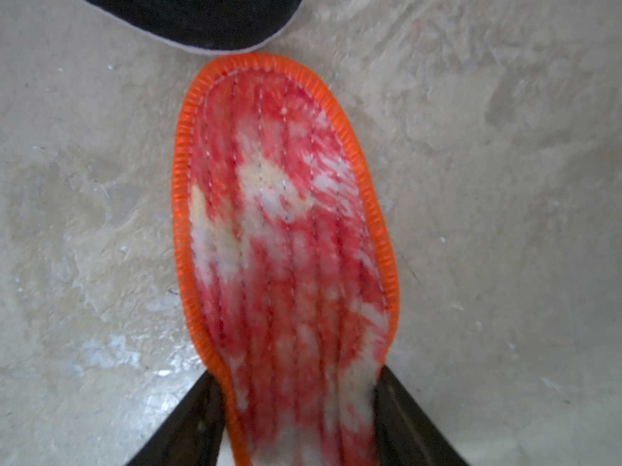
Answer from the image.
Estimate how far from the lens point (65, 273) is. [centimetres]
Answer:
I'd estimate 9.1 centimetres.
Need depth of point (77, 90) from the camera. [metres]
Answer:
About 0.088 metres.
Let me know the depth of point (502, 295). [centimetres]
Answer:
It's about 10.1 centimetres away.
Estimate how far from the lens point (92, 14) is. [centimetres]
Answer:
Depth: 8.7 centimetres.
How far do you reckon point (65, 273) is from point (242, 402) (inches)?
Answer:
Close to 3.1 inches.
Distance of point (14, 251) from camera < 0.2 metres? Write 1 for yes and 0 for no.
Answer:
1
